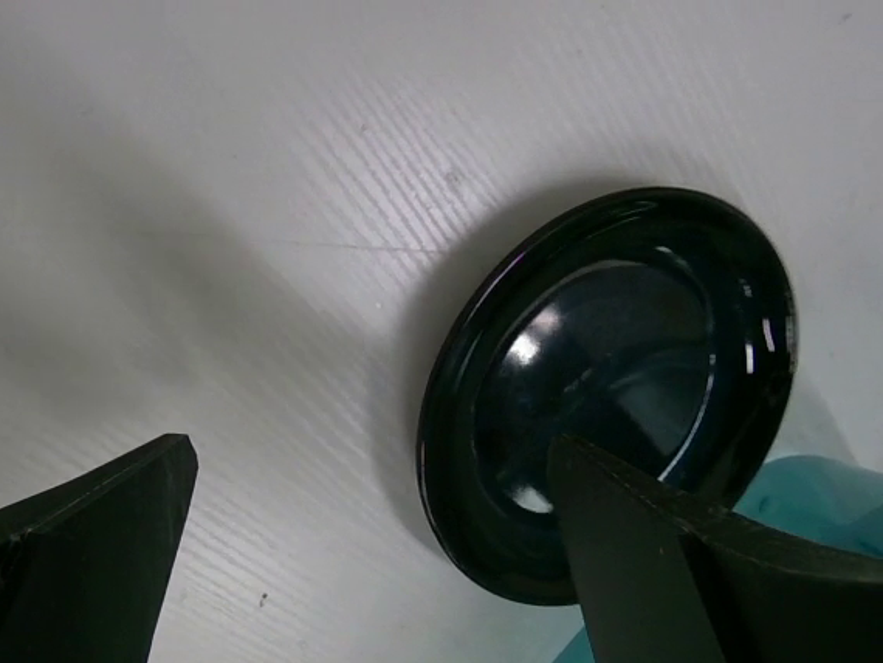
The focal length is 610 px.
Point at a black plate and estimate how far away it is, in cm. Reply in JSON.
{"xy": [632, 332], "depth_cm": 20.3}
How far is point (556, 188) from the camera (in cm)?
18.2
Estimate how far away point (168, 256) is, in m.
0.154
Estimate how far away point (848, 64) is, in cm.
20.2
